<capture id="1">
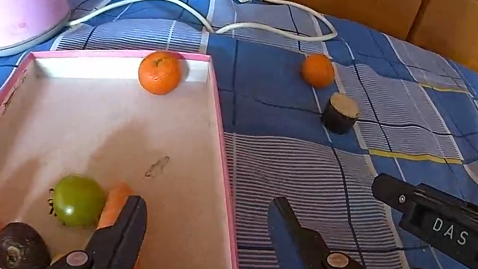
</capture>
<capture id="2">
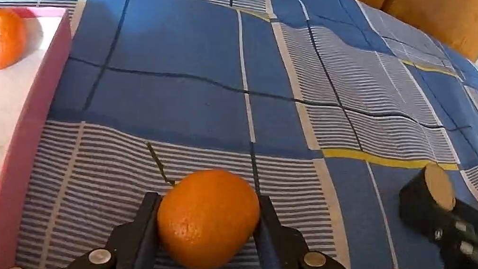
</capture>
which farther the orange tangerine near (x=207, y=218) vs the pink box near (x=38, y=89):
pink box
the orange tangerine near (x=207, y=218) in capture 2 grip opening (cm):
3.4
